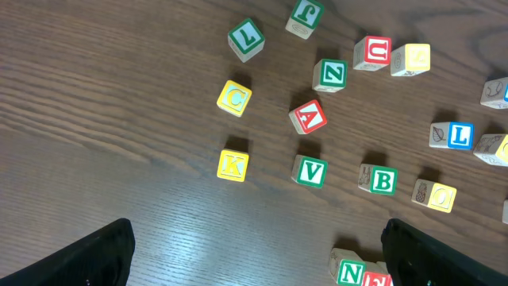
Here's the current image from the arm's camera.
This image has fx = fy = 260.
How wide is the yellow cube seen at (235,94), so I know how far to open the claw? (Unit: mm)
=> 29mm
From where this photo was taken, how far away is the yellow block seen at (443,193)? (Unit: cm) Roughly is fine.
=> 30cm
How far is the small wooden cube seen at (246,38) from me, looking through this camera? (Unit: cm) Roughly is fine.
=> 28cm
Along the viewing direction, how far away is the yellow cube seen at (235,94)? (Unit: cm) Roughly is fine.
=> 28cm
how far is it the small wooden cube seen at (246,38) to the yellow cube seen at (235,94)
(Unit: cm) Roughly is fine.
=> 6cm
